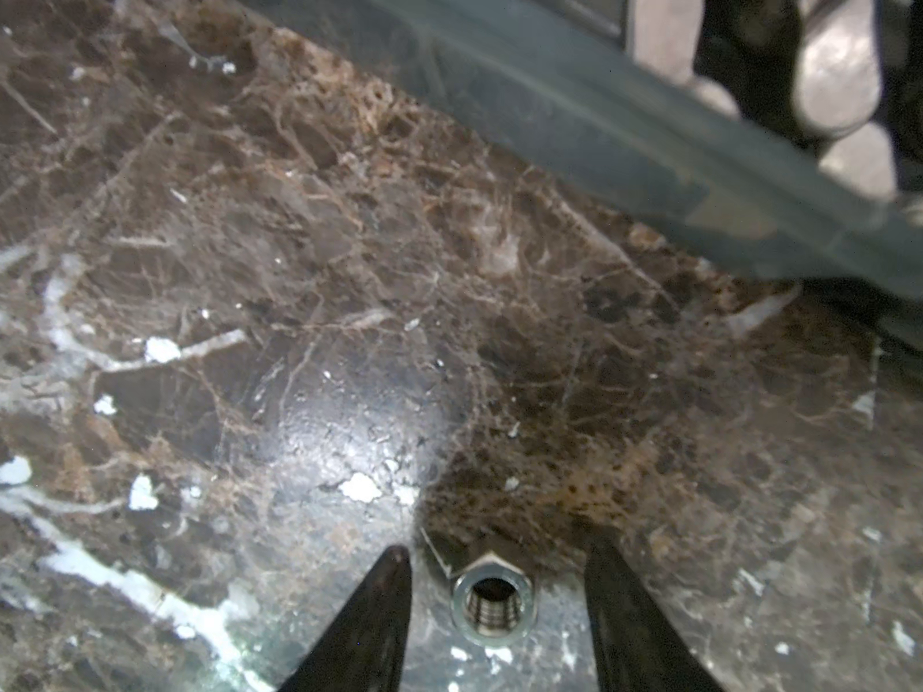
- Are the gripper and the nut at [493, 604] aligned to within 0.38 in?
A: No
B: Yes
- A: No
